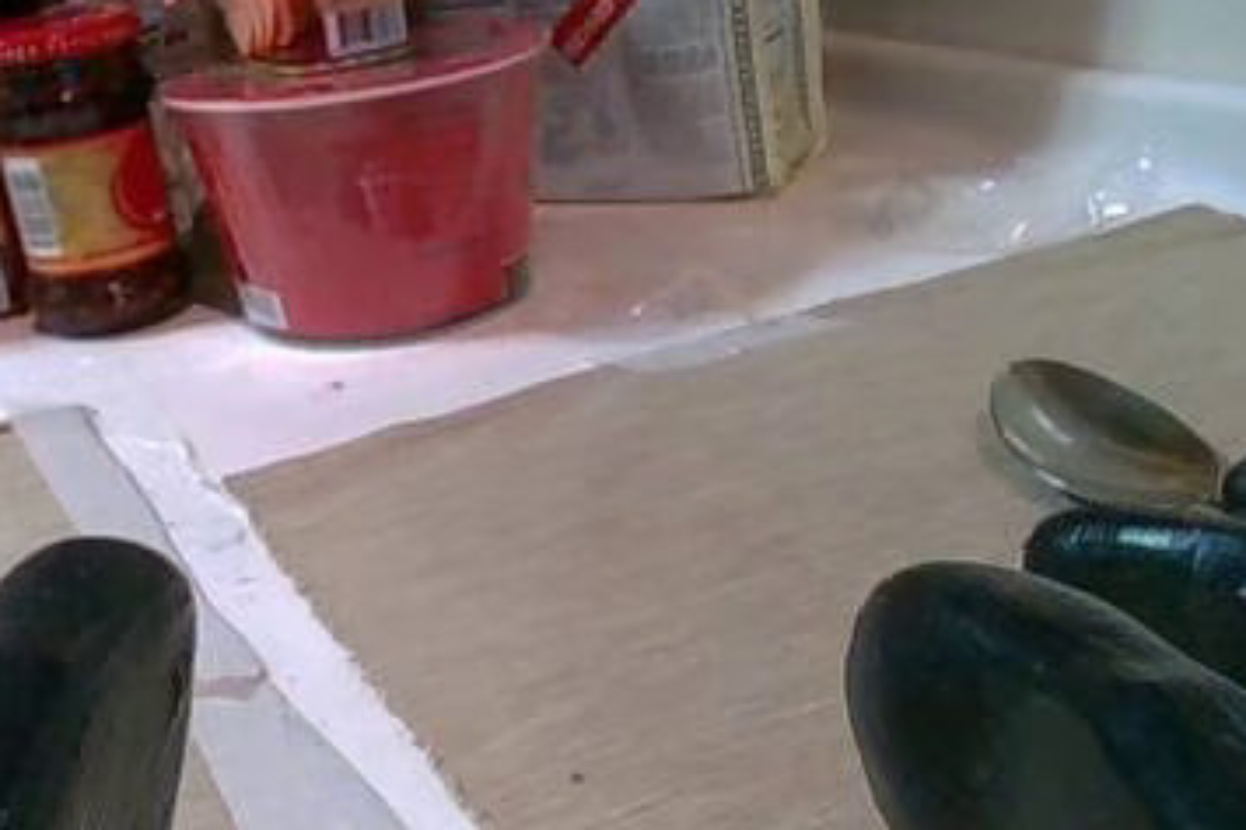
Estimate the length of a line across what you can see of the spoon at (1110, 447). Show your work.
Actual span ≈ 5.6 cm
Opposite edges: (993, 389), (1215, 500)
Span in the image = √((1215 − 993)² + (500 − 389)²) = 248 px
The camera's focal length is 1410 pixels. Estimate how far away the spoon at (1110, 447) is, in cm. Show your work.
Distance = focal length × actual span ÷ span in the image = 1410 × 5.6 ÷ 248 = 31.8 cm
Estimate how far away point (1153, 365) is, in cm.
37.1
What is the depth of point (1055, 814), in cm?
7.7
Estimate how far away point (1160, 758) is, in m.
0.070
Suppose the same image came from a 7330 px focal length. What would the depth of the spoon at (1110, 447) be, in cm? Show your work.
Distance = focal length × actual span ÷ span in the image = 7330 × 5.6 ÷ 248 = 165.5 cm
